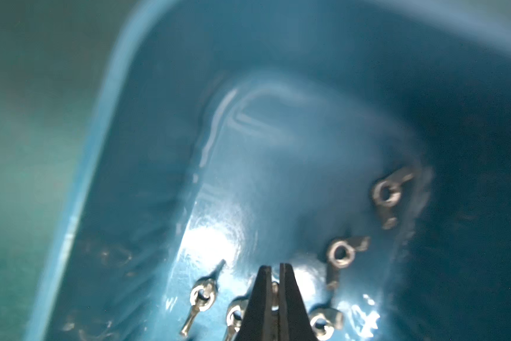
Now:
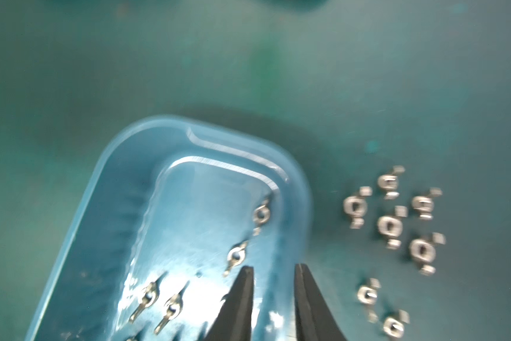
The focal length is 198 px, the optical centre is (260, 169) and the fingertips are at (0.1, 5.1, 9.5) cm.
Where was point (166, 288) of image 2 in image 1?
[228, 286]
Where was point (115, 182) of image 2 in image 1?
[153, 108]
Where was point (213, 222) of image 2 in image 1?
[304, 196]
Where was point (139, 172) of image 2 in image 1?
[191, 95]
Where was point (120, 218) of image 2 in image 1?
[159, 177]
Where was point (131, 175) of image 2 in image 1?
[177, 97]
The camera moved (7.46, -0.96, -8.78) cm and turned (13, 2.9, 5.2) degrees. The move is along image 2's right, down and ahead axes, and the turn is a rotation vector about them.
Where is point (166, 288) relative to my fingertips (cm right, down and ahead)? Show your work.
In image 1: (228, 286)
Lens distortion: small
Without the rotation = (228, 286) rotated by (-13, -2.9, -5.2) degrees = (226, 363)
Disparity in y = 363 - 288 = 75 px
Pixels from centre = 363 - 169 = 194 px
Depth = (focal length * move down - pixels from centre * move ahead) / disparity = (198 * (-0.96) - 194 * (-8.78)) / 75 = (-190.08 - (-1703.32)) / 75 = 1513.24 / 75 = 20.2 cm
Right of the camera ≈ -9.6 cm
Down from the camera ≈ 11.3 cm
From the fingertips = (right, down, depth) - fingertips = (-9.6, 11.3, 20.2) - (0.1, 5.1, 9.5) = (-9.7, 6.2, 10.7) cm
Between the fingers? no
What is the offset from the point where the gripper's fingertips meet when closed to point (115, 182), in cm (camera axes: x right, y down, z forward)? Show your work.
In image 1: (153, 108)
Lens distortion: small
Without the rotation = (153, 108) rotated by (-13, -2.9, -5.2) degrees = (141, 164)
Disparity in x = 141 - 115 = 26 px
Pixels from centre = 141 - 260 = -119 px
Depth = (focal length * move right - pixels from centre * move ahead) / disparity = (198 * 7.46 - (-119) * (-8.78)) / 26 = (1477.08 - 1044.82) / 26 = 432.26 / 26 = 16.6 cm
Right of the camera = (x - centre x) * depth / focal length = (115 - 260) * 16.6 / 198 = -12.2 cm
Down from the camera = (y - centre y) * depth / focal length = (182 - 169) * 16.6 / 198 = 1.1 cm
From the fingertips = (right, down, depth) - fingertips = (-12.2, 1.1, 16.6) - (0.1, 5.1, 9.5) = (-12.3, -4.0, 7.1) cm
Between the fingers? no
